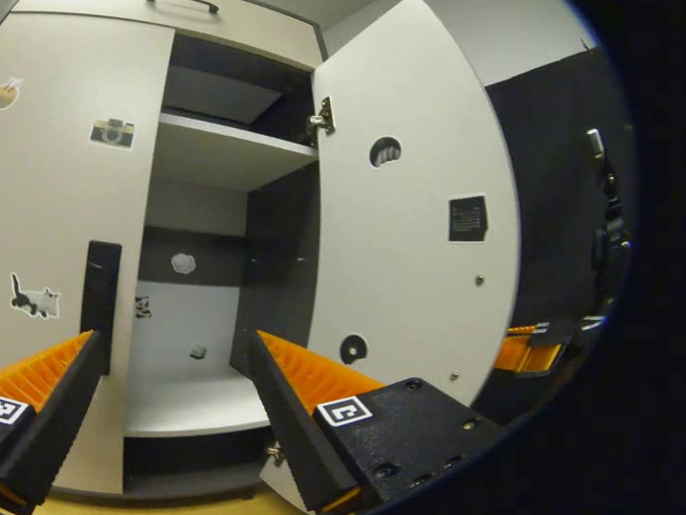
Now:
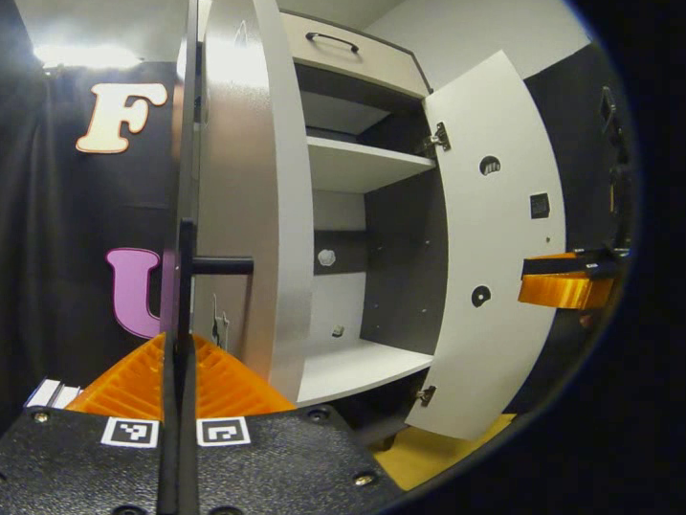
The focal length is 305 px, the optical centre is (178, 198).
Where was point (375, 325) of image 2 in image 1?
[242, 354]
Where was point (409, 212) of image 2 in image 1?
[288, 219]
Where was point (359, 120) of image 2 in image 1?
[247, 104]
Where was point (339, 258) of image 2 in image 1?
[201, 267]
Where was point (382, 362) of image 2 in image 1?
[220, 404]
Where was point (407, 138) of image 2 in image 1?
[291, 122]
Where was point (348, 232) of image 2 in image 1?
[219, 236]
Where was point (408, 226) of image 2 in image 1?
[282, 236]
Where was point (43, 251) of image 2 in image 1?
out of view
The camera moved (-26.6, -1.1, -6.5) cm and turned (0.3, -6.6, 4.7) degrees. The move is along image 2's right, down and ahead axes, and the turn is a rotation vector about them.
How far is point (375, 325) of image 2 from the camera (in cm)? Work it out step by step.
Same point in image 1: (242, 354)
Lens distortion: too large to triangulate
Depth by eye ~ 58.1 cm
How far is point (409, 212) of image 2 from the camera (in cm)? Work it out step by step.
Same point in image 1: (288, 219)
Lens distortion: too large to triangulate
Depth by eye ~ 52.8 cm
